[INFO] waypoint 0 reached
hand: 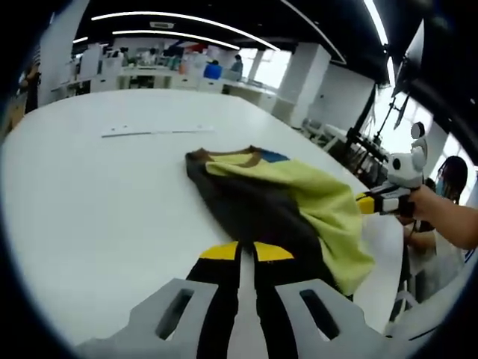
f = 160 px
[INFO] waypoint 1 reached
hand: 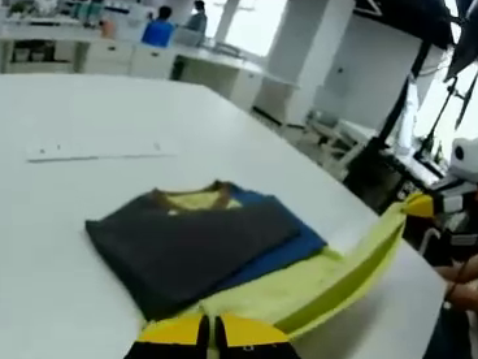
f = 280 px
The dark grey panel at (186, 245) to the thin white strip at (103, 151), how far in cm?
Roughly 24.9cm.
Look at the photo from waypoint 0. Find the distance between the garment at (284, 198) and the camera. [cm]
Roughly 17.9cm.
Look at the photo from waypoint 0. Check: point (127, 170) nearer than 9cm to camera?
No.
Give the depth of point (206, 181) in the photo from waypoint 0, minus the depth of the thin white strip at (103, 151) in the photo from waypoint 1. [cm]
-23.9cm.
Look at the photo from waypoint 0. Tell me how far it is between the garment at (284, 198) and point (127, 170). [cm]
Roughly 22.7cm.
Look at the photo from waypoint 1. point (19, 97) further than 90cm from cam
No.
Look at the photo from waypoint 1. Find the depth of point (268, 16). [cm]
Roughly 460.7cm.
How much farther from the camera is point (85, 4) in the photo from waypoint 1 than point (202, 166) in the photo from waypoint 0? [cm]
374.1cm.
